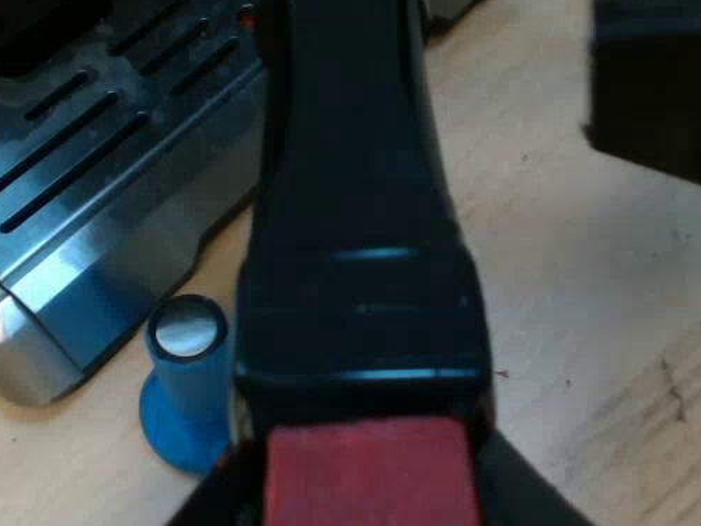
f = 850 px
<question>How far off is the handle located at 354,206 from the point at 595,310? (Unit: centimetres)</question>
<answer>26.2 cm</answer>
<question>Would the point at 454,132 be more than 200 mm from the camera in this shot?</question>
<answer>yes</answer>
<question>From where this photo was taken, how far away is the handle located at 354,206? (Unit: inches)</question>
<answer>3.7 in</answer>
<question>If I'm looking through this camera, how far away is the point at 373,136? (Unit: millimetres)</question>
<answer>100 mm</answer>
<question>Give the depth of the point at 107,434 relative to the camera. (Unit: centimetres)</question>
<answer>30.4 cm</answer>
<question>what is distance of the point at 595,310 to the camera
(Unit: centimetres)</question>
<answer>33.5 cm</answer>
